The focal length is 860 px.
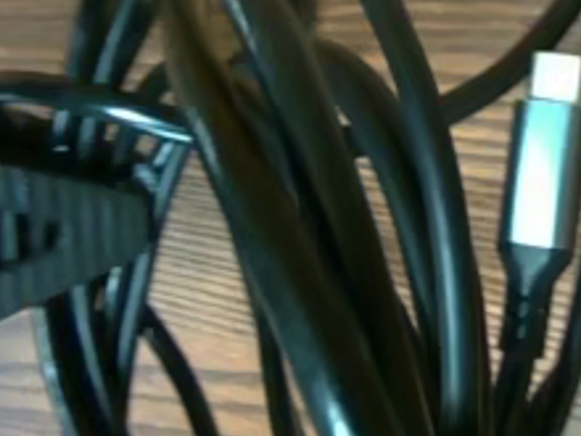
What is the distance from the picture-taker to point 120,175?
17.6 cm

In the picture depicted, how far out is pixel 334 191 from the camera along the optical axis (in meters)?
0.076

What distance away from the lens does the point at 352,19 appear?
179mm

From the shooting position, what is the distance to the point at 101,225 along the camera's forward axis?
0.173 m

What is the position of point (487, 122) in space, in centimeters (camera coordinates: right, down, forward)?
(3.9, -1.9, 16.6)

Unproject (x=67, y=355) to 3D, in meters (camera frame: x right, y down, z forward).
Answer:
(-0.040, 0.026, 0.177)

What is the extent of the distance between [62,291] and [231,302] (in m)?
0.070

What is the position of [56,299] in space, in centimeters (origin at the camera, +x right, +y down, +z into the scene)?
(-4.3, 1.5, 18.0)

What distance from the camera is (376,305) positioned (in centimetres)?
7.5

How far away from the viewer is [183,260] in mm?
249

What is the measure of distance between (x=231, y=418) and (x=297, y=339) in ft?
0.642

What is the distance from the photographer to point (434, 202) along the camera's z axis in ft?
0.302

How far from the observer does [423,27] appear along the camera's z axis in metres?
0.168

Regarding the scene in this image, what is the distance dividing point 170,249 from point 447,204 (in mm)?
167

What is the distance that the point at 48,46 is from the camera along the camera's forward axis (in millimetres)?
256
